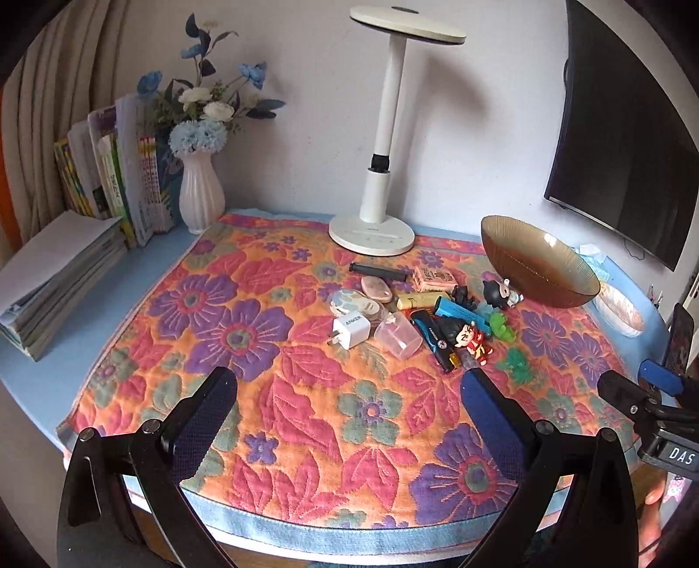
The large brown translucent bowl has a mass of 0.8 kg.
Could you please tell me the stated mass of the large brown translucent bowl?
0.8 kg
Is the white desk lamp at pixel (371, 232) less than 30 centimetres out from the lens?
nope
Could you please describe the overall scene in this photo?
A table covered with a colorful floral cloth holds a cluster of small items, including toys and a plug. Around them are household furnishings and stacks of reading material, with a dark screen on the right. Black gripper jaws reach in from the bottom of the view.
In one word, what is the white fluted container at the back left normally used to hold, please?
Flowers
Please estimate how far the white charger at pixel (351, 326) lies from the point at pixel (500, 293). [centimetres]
Roughly 22.6 centimetres in a straight line.
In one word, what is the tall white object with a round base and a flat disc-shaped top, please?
Lamp
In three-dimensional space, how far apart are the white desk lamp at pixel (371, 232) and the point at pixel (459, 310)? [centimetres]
My estimate is 22.4 centimetres.
